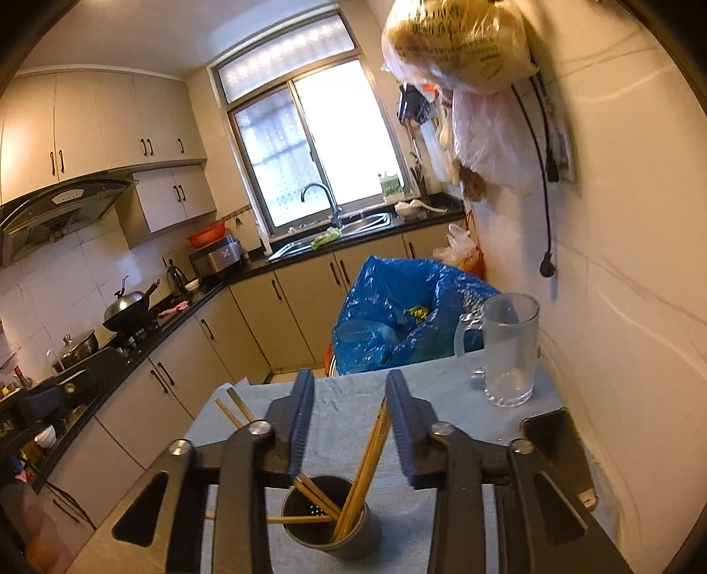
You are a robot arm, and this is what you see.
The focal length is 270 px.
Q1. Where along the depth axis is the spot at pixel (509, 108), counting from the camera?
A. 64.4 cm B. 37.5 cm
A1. B.

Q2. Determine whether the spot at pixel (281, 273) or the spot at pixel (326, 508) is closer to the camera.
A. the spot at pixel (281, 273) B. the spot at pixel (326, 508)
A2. B.

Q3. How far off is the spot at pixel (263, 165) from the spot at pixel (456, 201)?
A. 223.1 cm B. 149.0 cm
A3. B.

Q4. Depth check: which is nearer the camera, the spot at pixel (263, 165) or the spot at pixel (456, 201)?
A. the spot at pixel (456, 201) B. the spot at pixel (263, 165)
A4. A.

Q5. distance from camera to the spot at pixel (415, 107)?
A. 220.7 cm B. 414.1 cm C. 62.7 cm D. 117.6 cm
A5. D.

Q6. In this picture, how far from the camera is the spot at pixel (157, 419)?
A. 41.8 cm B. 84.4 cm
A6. B.

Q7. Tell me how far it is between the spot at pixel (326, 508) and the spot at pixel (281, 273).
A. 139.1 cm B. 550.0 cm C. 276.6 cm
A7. A.

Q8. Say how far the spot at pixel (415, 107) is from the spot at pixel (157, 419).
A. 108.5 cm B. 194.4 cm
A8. B.

